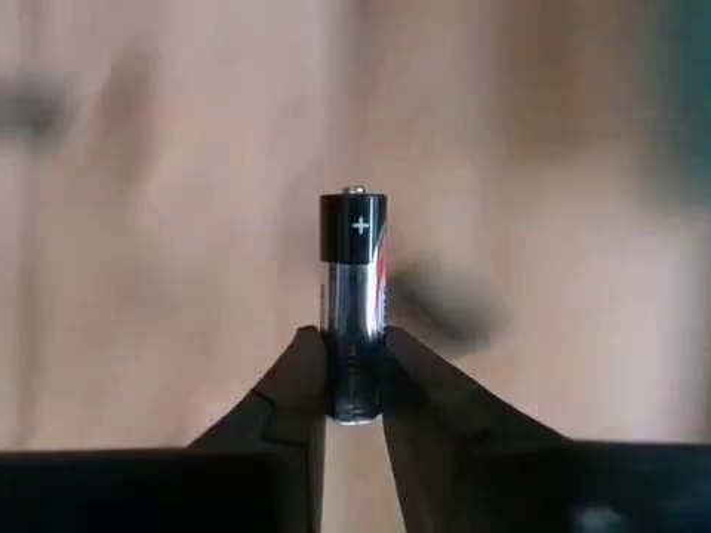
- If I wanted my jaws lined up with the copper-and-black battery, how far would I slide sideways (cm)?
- Looks like 0.2 cm to the left.
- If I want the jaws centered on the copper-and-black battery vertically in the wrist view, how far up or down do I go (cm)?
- Approximately 3.5 cm up.
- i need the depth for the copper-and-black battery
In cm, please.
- The copper-and-black battery sits about 8.9 cm away.
